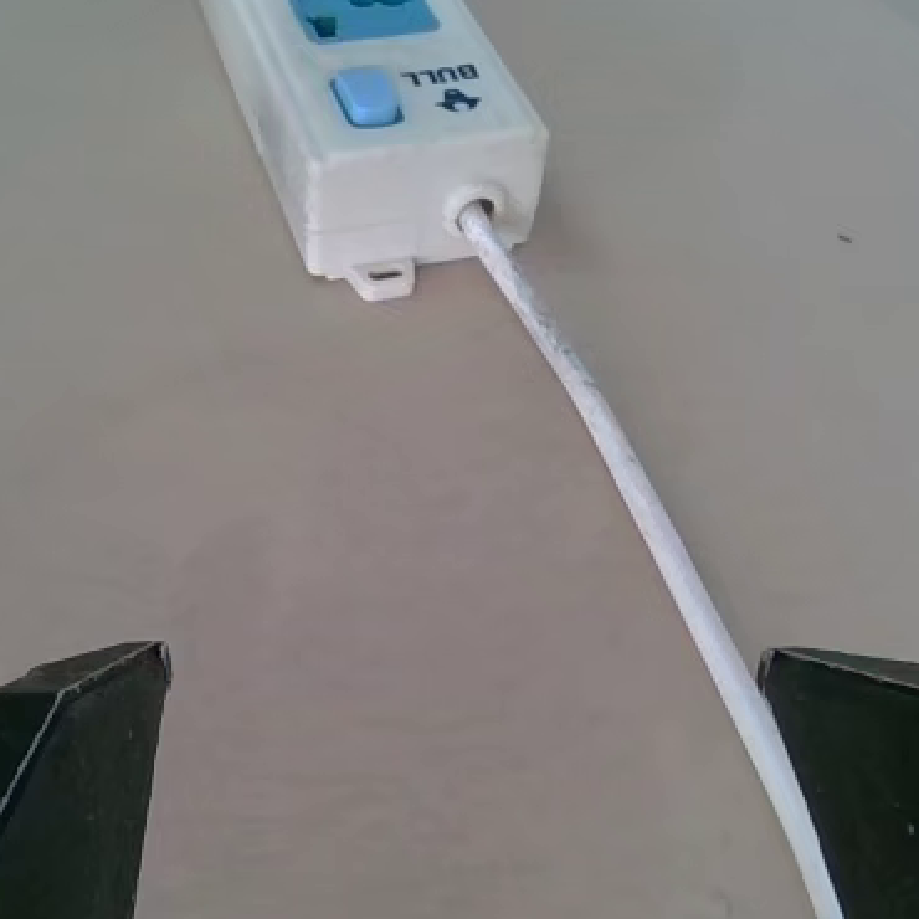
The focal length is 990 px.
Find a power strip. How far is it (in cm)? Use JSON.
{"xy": [388, 115], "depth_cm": 21.9}
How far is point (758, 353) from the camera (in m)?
0.27
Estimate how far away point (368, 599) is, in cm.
20.8
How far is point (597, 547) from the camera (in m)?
0.22
